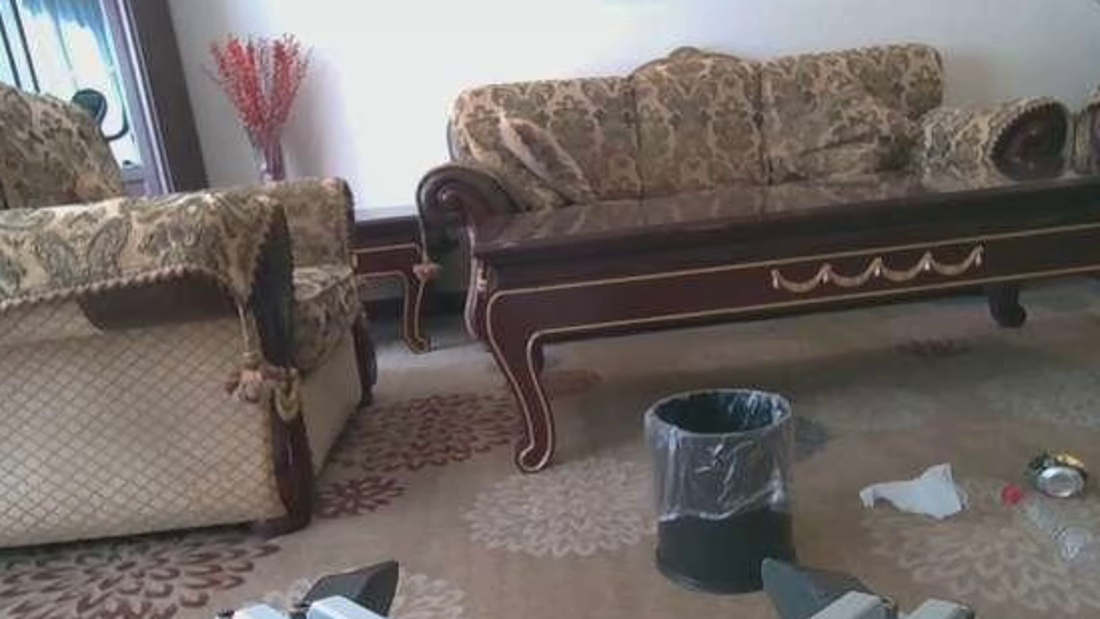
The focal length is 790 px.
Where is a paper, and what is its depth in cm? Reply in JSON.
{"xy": [932, 495], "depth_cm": 138.8}
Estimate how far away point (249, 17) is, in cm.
335.7
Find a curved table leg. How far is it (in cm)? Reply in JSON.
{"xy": [1008, 313], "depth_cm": 245.5}
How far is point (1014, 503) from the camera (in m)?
1.325
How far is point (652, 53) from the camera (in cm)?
347.7
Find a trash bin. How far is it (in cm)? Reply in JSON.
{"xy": [720, 443], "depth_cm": 114.7}
